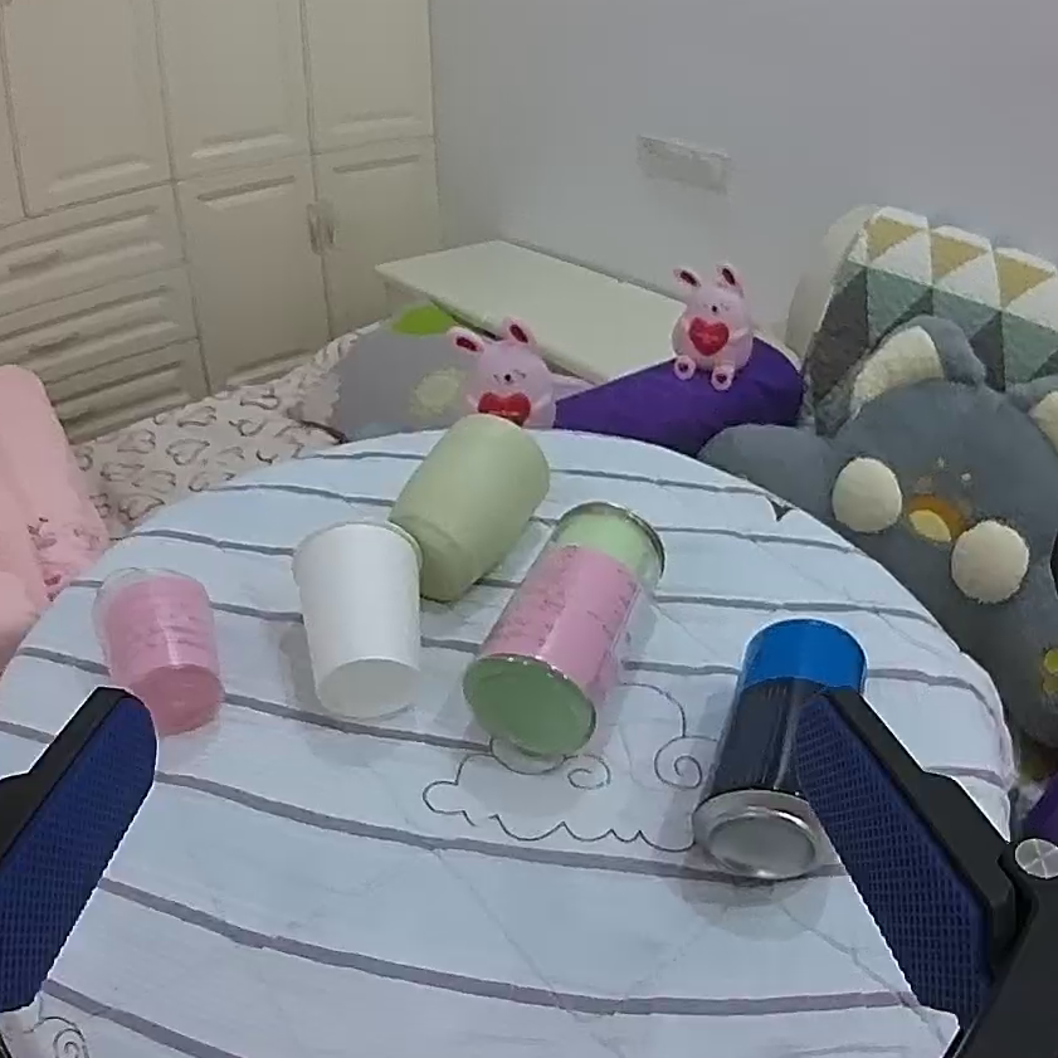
Prompt: longest dimension the white cup at column 357, row 571
Response: 4.0 in

Prompt: Confirm or deny: the white cup at column 357, row 571 is wider than 1.2 in.
Response: yes

Prompt: Measure how far the white cup at column 357, row 571 and the striped white cloth at column 385, row 996 are from each other.
Response: 8.3 in

Prompt: Estimate the camera's range to the pale green cup at column 476, row 491.
Response: 18.0 in

Prompt: Estimate the camera's range to the striped white cloth.
Response: 9.8 in

